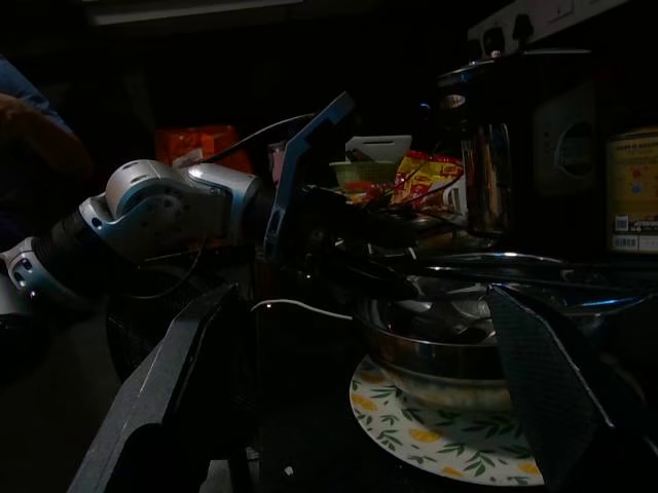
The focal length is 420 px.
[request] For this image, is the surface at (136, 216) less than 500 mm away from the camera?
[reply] yes
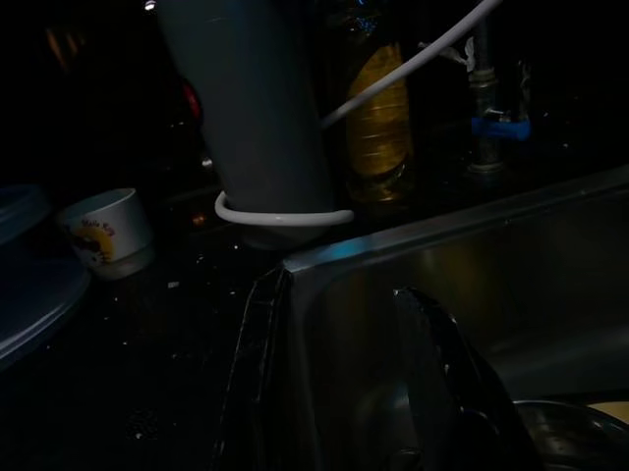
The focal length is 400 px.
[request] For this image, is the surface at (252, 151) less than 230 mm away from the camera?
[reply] no
